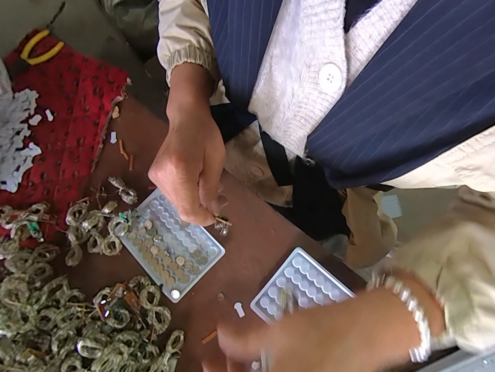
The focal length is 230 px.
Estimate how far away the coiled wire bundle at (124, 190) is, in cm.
32.1
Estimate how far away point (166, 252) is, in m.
0.30
